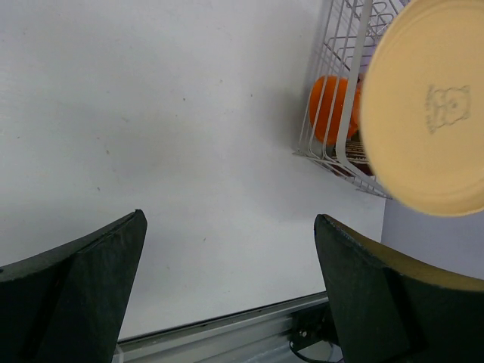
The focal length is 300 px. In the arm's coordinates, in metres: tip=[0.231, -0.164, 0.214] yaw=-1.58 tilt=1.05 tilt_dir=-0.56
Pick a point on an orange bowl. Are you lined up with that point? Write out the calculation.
Orange bowl: pixel (323, 116)
Spot straight below the gripper: (99, 191)
Offset right in the image ≈ 0.312 m
Offset up in the image ≈ 0.108 m
Image right, in the arm's axes = (cos(yaw), sin(yaw)) = (cos(-1.58), sin(-1.58)) = (-0.009, -1.000)
Image up, in the arm's axes = (-sin(yaw), cos(yaw)) = (1.000, -0.009)
Move = offset right × image right + offset up × image up = 0.312 × (-0.009, -1.000) + 0.108 × (1.000, -0.009) = (0.105, -0.313) m
Goal = tip + move = (0.231, -0.164) + (0.105, -0.313) = (0.336, -0.477) m
Length of the move = √(0.105² + (-0.313)²) = 0.330 m
Lined up (within 0.02 m)? 0.330 ≥ 0.02, so no
